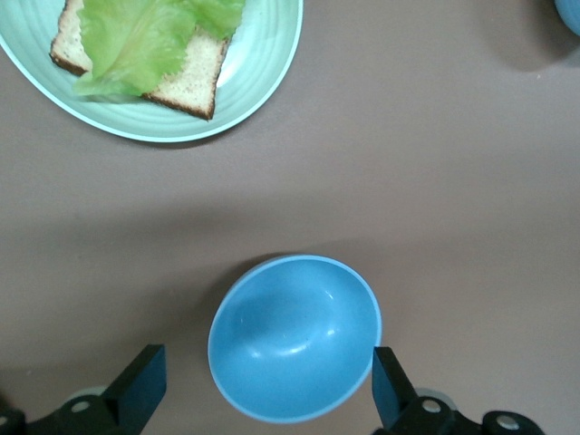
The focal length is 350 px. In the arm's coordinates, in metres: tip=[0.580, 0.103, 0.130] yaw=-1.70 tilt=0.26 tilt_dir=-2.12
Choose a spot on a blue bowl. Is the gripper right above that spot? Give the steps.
Blue bowl: at (294, 334)
Spot straight below the gripper: (246, 279)
Gap right in the picture ≈ 0.041 m
Gap up in the picture ≈ -0.063 m
Picture right, in the arm's axes = (cos(yaw), sin(yaw)) = (cos(-1.70), sin(-1.70)) = (-0.129, -0.992)
Picture up, in the arm's axes = (-sin(yaw), cos(yaw)) = (0.992, -0.129)
Move = gap right × picture right + gap up × picture up = 0.041 × (-0.129, -0.992) + (-0.063) × (0.992, -0.129) = (-0.068, -0.033) m
New position = tip + move = (0.580, 0.103) + (-0.068, -0.033) = (0.512, 0.070) m
Distance to move = √((-0.068)² + (-0.033)²) = 0.076 m
Lined up (within 0.02 m)? 0.076 ≥ 0.02, so no
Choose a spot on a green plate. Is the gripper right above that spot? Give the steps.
Green plate: at (265, 43)
Spot straight below the gripper: (246, 279)
Gap right in the picture ≈ 0.026 m
Gap up in the picture ≈ 0.175 m
Picture right, in the arm's axes = (cos(yaw), sin(yaw)) = (cos(-1.70), sin(-1.70)) = (-0.129, -0.992)
Picture up, in the arm's axes = (-sin(yaw), cos(yaw)) = (0.992, -0.129)
Move = gap right × picture right + gap up × picture up = 0.026 × (-0.129, -0.992) + 0.175 × (0.992, -0.129) = (0.170, -0.048) m
New position = tip + move = (0.580, 0.103) + (0.170, -0.048) = (0.750, 0.055) m
Distance to move = √(0.170² + (-0.048)²) = 0.177 m
Lined up (within 0.02 m)? 0.177 ≥ 0.02, so no
